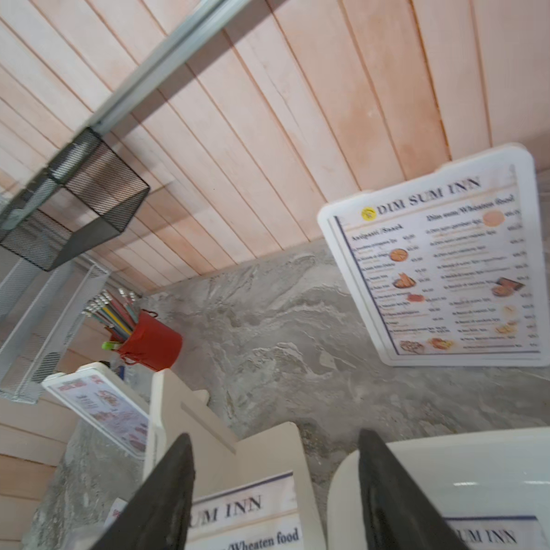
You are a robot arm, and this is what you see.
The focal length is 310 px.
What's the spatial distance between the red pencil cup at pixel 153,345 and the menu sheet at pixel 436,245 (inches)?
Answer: Approximately 22.2 inches
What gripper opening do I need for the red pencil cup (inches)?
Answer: Approximately 4.2 inches
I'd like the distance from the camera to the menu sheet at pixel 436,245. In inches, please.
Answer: Approximately 11.0 inches
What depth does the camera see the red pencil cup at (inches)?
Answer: Approximately 25.2 inches
